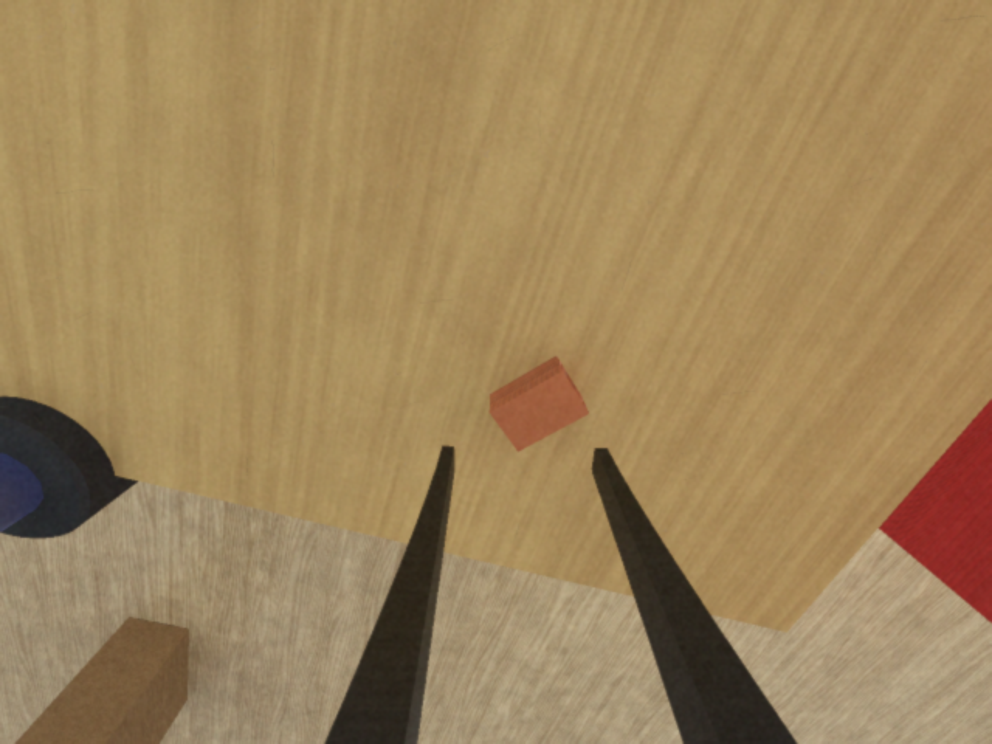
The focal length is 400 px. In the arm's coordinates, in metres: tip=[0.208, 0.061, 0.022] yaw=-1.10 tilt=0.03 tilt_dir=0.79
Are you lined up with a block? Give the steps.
Block: pixel (537, 403)
Going straight down, the gripper lands at: (519, 417)
Gap right in the image ≈ 0.009 m
Gap up in the image ≈ 0.008 m
Image right, in the arm's axes = (cos(yaw), sin(yaw)) = (cos(-1.10), sin(-1.10)) = (0.454, -0.891)
Image up, in the arm's axes = (-sin(yaw), cos(yaw)) = (0.891, 0.454)
Move = gap right × image right + gap up × image up = 0.009 × (0.454, -0.891) + 0.008 × (0.891, 0.454) = (0.011, -0.004) m
Goal = tip + move = (0.208, 0.061) + (0.011, -0.004) = (0.219, 0.057) m
Length of the move = √(0.011² + (-0.004)²) = 0.012 m
Lined up (within 0.02 m)? 0.012 < 0.02, so yes
